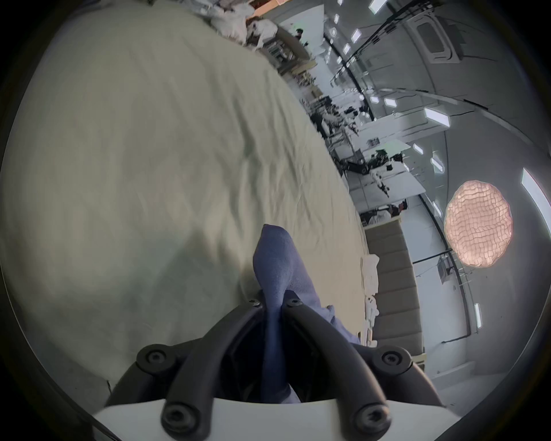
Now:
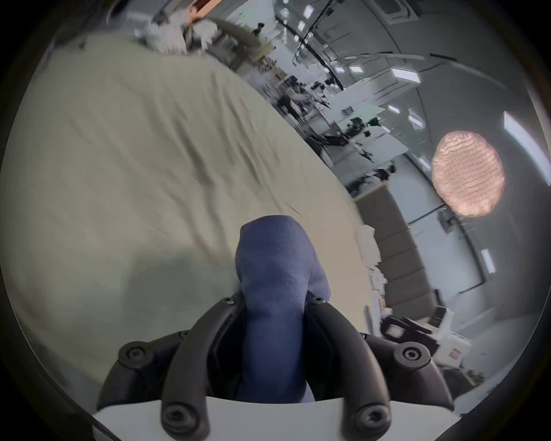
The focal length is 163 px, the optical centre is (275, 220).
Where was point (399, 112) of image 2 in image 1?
[422, 153]
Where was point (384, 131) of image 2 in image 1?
[405, 169]
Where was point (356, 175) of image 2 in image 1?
[369, 206]
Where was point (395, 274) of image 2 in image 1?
[388, 309]
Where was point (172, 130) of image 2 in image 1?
[230, 104]
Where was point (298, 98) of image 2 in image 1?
[329, 119]
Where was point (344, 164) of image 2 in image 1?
[360, 193]
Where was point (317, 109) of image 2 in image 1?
[346, 134]
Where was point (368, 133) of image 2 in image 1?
[390, 168]
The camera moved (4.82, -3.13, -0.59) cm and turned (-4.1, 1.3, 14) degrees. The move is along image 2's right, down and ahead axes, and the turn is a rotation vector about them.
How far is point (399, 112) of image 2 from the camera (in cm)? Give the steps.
In image 1: (422, 153)
Lens distortion: too large to triangulate
Depth by eye: about 526.5 cm
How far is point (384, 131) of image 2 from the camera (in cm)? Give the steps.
In image 1: (405, 169)
Lens distortion: too large to triangulate
Depth by eye: about 284.9 cm
